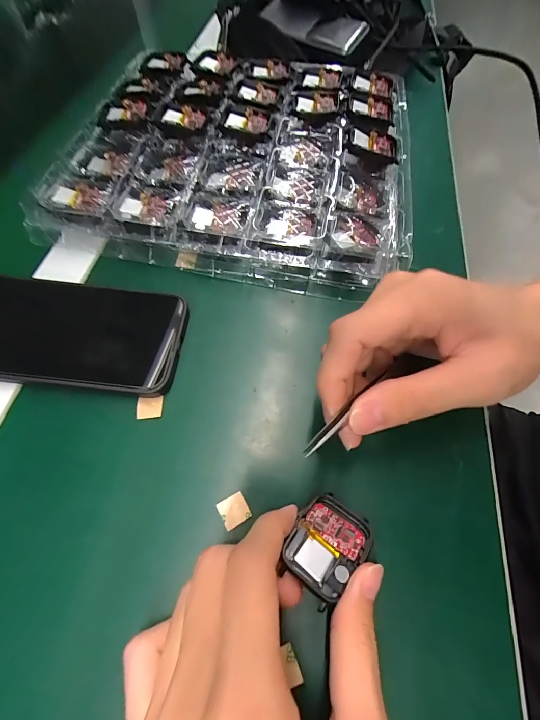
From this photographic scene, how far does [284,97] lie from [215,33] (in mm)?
207

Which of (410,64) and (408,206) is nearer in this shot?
(408,206)

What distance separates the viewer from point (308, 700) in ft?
0.485

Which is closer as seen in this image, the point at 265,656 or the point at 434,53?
the point at 265,656

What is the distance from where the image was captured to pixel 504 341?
161mm

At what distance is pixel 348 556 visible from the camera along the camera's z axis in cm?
16.9

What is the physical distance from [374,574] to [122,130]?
0.377 m

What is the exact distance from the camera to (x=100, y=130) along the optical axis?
0.295m

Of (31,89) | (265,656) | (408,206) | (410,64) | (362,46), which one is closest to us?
(265,656)

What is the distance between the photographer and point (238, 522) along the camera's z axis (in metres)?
0.184

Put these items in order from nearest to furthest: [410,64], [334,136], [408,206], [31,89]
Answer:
1. [408,206]
2. [334,136]
3. [410,64]
4. [31,89]

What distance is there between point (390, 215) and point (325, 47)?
0.258m

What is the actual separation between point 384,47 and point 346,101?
139 millimetres

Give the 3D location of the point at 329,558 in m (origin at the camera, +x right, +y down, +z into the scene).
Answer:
(0.030, 0.099, 0.168)

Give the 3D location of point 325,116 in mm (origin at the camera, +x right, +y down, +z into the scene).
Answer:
(50, -218, 302)

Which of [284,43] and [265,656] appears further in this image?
[284,43]

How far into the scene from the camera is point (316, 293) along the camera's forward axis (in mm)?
258

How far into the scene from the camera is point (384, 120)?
0.985 feet

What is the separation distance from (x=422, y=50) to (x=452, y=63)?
0.096 m

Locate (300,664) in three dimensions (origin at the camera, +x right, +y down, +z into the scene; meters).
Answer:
(0.014, 0.141, 0.156)

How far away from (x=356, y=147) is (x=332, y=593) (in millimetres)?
311

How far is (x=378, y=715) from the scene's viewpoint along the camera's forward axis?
123 millimetres

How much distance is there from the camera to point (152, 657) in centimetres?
14.1
